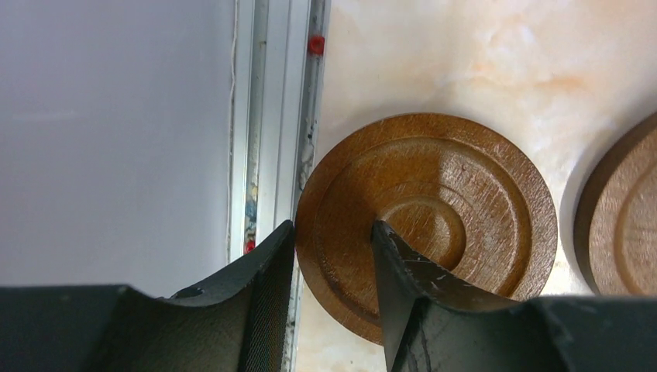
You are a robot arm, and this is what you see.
distance camera the spot at 632,187
Answer:
Its depth is about 127 mm.
Length of the straight line joining the spot at 464,79 and the held coaster at 466,193?
Answer:
About 46 mm apart.
In three-dimensional space, how far apart are the spot at 268,356 and the spot at 632,187?
Answer:
Close to 144 mm.
Estimate depth: the held coaster at 466,193.
Answer:
That's 138 mm.
Tell me the distance from the viewpoint to the spot at 356,161.
Answer:
The depth is 139 mm.
The spot at 572,149 or the spot at 268,356: which one is farther away from the camera?
Answer:
The spot at 572,149 sits farther back.
The spot at 485,243 — depth?
Answer:
Depth: 140 mm.
